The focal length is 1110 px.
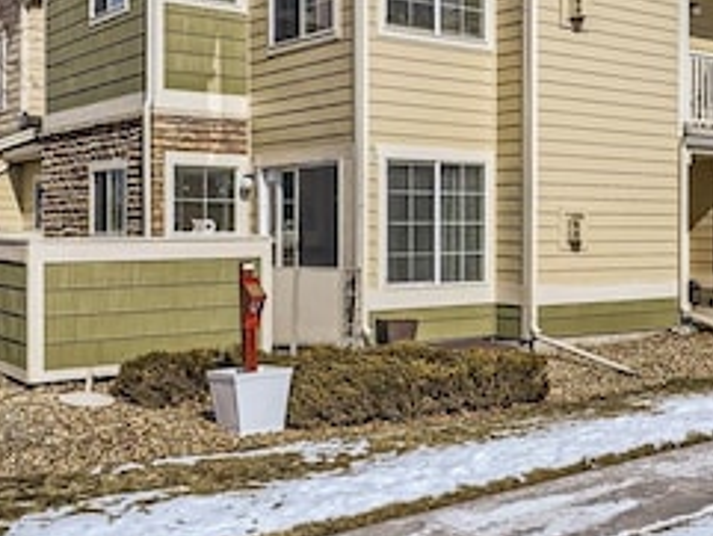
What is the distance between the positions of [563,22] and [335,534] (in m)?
9.43

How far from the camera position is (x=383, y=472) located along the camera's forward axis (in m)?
8.77

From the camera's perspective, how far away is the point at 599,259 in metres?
15.4

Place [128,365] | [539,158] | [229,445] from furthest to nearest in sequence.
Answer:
[539,158], [128,365], [229,445]

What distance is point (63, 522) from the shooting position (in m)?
7.78

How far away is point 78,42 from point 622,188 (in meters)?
8.86

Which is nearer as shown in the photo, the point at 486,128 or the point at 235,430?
the point at 235,430

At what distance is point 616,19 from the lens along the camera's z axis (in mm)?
15349

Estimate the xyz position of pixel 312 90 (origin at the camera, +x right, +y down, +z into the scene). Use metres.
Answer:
(-0.57, -2.35, 14.66)

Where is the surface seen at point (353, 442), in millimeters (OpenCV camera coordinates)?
(4, 1508, 10034)

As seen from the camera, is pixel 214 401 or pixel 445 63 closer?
pixel 214 401

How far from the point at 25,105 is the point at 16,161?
108cm

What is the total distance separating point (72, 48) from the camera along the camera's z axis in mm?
18215

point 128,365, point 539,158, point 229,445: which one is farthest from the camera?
point 539,158

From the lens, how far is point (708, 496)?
25.8ft

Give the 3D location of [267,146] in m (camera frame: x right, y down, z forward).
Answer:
(-1.21, -1.72, 15.74)

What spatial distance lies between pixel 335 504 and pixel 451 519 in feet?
2.72

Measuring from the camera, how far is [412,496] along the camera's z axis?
316 inches

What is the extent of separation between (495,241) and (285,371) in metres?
5.14

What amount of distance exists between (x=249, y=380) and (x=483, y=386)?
249 cm

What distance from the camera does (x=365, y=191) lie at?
45.0 feet

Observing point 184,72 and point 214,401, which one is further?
point 184,72

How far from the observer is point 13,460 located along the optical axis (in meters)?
10.0
